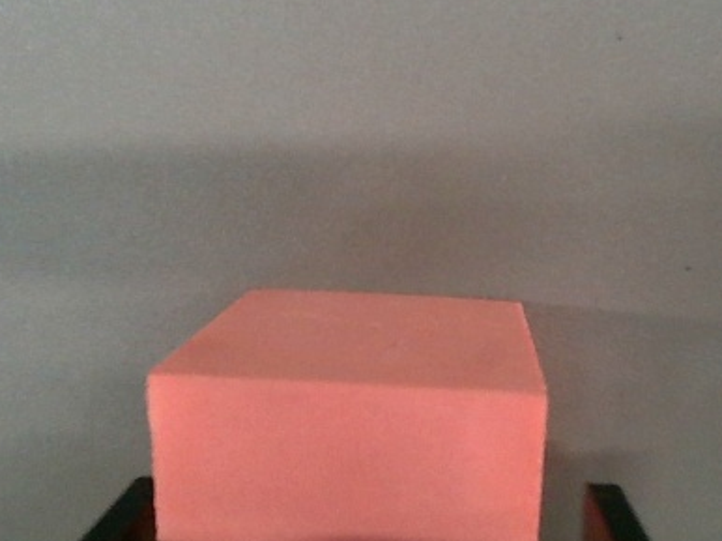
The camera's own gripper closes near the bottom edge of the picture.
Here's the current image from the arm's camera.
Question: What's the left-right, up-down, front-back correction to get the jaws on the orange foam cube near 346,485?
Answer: Measured from the fingertips in the gripper frame, the orange foam cube near 346,485 lies 0.2 cm left, 3.0 cm up and 5.0 cm back.

